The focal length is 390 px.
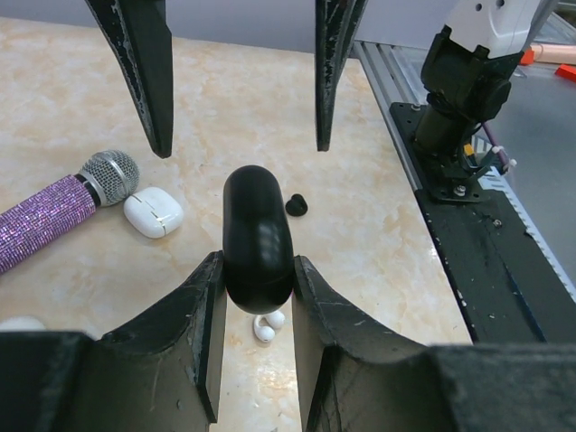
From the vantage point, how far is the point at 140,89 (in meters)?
0.144

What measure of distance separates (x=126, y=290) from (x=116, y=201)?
3.63 inches

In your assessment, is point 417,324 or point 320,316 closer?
point 320,316

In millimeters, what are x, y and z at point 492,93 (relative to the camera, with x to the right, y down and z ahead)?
(210, -126, 417)

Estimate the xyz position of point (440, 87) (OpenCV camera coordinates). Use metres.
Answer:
(0.168, -0.142, 0.443)

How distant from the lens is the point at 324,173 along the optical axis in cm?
46.5

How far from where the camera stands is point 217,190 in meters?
0.413

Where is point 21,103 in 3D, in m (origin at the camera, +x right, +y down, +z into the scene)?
(-0.325, -0.137, 0.448)

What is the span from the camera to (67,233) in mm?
340

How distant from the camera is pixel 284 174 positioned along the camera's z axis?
0.450 metres

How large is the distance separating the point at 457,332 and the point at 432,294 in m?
0.039

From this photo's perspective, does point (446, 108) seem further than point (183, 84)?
No

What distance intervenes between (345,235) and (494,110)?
216 millimetres

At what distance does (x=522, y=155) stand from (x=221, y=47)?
0.478 metres

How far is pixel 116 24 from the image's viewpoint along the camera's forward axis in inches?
5.19

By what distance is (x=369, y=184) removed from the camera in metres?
0.466

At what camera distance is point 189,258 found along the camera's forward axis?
1.143 ft

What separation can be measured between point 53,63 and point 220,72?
0.233 meters

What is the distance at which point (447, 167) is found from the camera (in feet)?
1.600

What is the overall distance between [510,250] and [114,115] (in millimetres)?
477

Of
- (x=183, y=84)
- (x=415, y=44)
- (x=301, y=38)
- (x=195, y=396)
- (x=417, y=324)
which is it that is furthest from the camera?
(x=415, y=44)

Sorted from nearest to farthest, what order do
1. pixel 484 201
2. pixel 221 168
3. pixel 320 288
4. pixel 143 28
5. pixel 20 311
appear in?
1. pixel 320 288
2. pixel 143 28
3. pixel 20 311
4. pixel 221 168
5. pixel 484 201

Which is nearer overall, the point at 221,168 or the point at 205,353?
the point at 205,353
